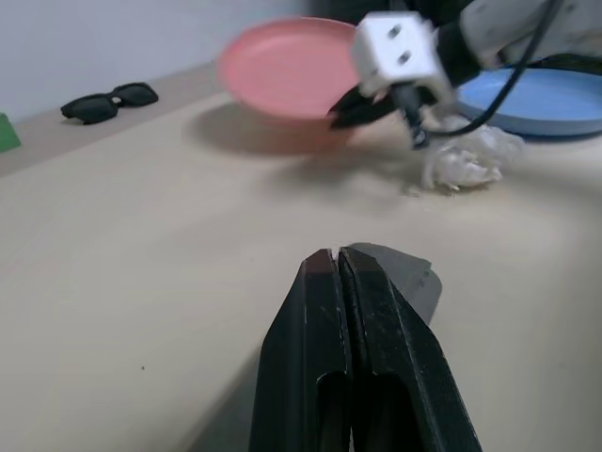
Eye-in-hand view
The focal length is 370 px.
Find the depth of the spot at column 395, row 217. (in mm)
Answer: 275 mm
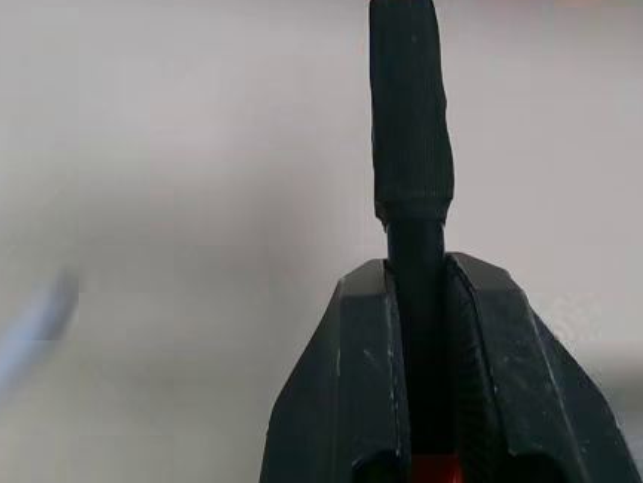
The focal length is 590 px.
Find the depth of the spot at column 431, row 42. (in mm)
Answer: 100 mm
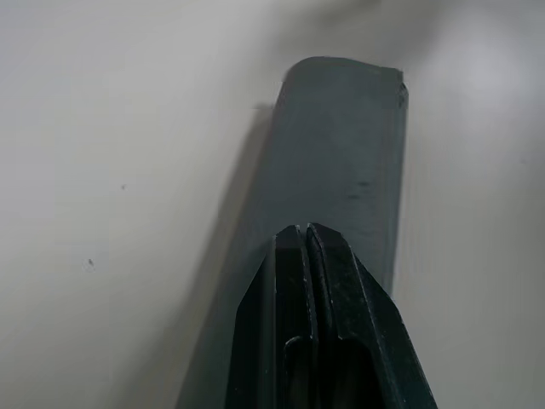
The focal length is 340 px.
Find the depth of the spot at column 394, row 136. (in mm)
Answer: 127 mm
